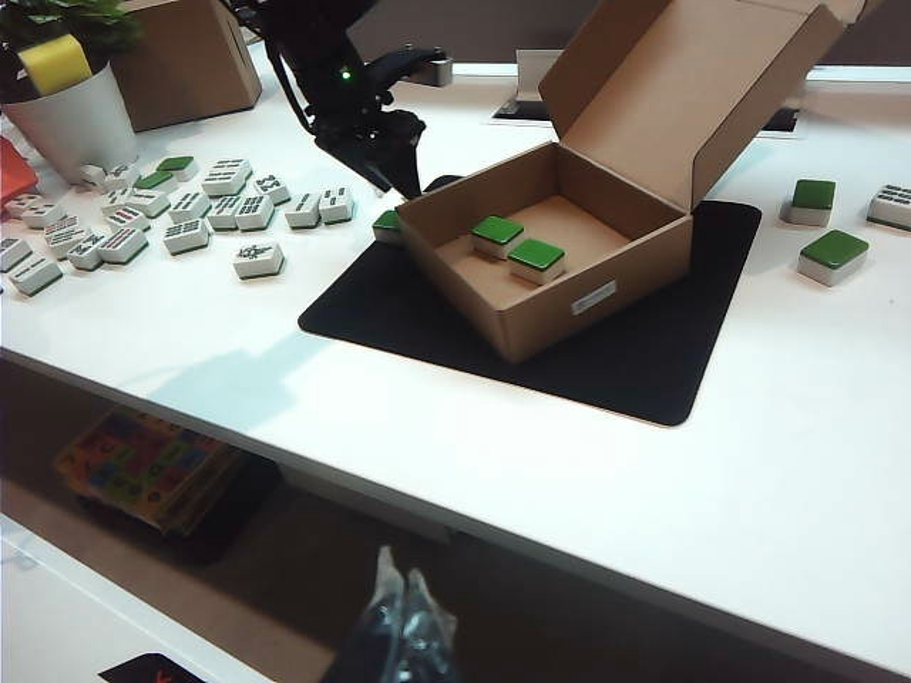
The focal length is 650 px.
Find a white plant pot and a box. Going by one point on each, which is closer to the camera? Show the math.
White plant pot: at (80, 127), depth ≈ 89.6 cm
Box: at (662, 86), depth ≈ 59.8 cm
Compare the depths: 59.8 < 89.6
Closer to the camera: box
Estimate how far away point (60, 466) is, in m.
1.321
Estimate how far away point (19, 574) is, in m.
0.447
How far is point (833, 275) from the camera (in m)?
0.522
